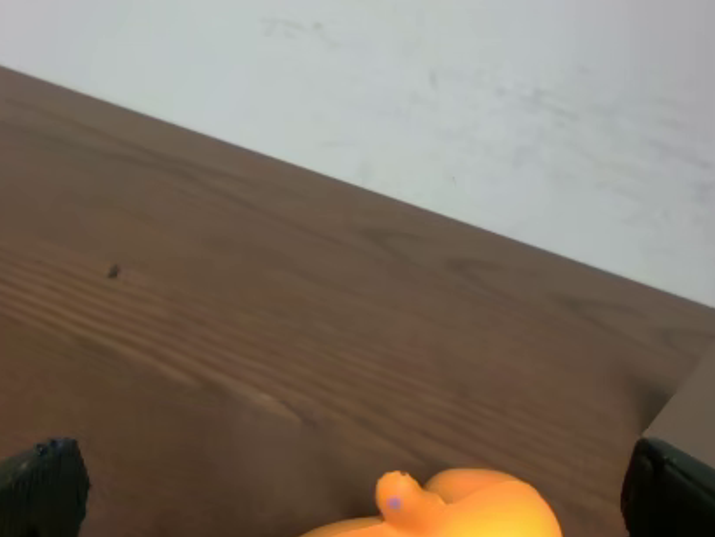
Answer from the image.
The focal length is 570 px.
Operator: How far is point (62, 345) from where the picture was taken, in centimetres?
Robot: 31.7 cm
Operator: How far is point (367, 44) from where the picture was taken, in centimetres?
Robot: 54.7 cm
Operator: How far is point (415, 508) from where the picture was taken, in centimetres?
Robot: 19.9 cm
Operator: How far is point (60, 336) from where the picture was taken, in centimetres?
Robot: 32.1 cm
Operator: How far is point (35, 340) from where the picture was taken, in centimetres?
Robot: 31.4 cm
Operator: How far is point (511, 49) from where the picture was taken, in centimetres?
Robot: 52.8 cm
